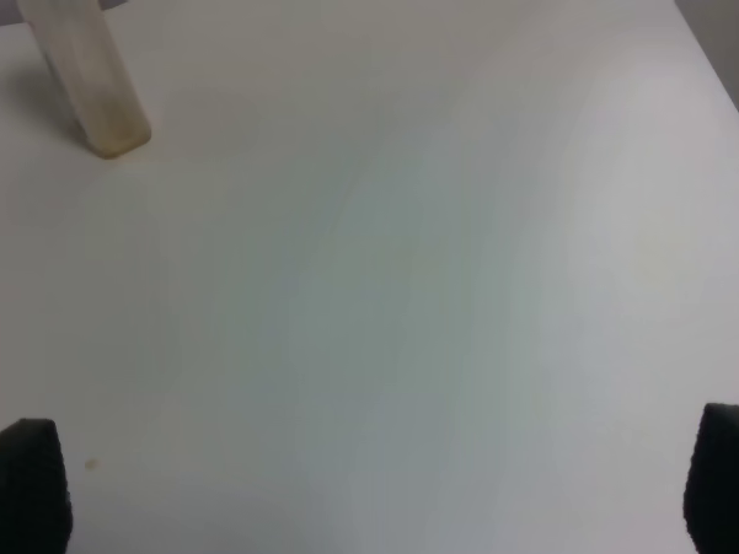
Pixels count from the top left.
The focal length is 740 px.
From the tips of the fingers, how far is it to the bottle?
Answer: 0.408 metres.
